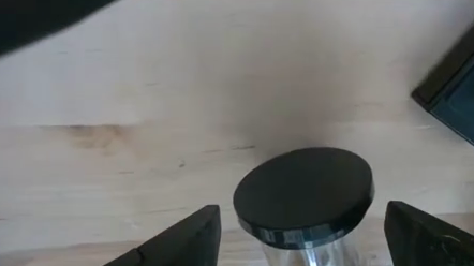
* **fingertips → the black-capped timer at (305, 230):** 16 millimeters
